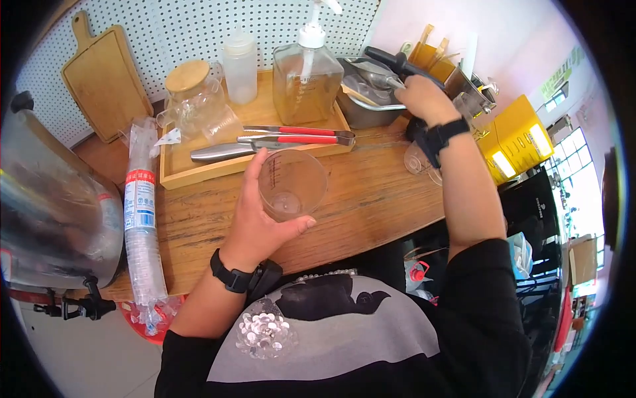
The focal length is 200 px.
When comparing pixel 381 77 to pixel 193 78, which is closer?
pixel 193 78

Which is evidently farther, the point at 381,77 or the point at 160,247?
the point at 381,77

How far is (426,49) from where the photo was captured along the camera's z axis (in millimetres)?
416

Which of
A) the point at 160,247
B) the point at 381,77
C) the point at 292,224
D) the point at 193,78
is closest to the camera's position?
the point at 292,224

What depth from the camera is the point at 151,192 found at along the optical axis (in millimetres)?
284

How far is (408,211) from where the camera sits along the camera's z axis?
40.3 cm

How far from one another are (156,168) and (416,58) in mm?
746

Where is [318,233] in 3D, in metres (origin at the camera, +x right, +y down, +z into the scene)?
(0.021, 0.061, 0.357)

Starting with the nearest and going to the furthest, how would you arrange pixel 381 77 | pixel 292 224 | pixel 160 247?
pixel 292 224
pixel 160 247
pixel 381 77

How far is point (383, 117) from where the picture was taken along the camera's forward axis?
0.435m

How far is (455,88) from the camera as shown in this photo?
1.455 feet

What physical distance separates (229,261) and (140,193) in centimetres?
20.3

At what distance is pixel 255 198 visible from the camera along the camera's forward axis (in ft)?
0.760

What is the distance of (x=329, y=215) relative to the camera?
14.48 inches

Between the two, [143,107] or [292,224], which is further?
[143,107]

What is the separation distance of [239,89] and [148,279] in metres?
0.421

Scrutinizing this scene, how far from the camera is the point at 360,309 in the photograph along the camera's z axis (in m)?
0.196

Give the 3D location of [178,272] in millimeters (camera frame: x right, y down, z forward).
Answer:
(-224, 129, 289)

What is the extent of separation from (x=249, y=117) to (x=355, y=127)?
9.42 inches

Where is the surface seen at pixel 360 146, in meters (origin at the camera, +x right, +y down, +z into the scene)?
(0.119, -0.118, 0.434)

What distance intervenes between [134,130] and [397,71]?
2.111 feet

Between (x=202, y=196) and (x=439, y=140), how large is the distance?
0.398 meters

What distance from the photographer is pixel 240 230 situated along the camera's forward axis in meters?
0.237
